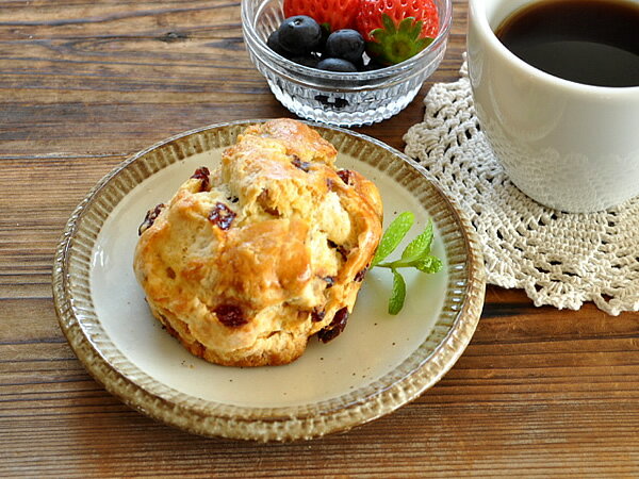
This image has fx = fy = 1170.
how wide the round plate near column 322, row 369 is? -> 0.15 m
I'm wondering whether the mint sprig is less wide than 0.039 m. (Y/N) -> Y
How wide is the scone near column 260, row 249, so I know how far to open the claw? -> 0.08 m
How far off is the round plate near column 322, row 369 from whoever took this picture? -> 0.41 m
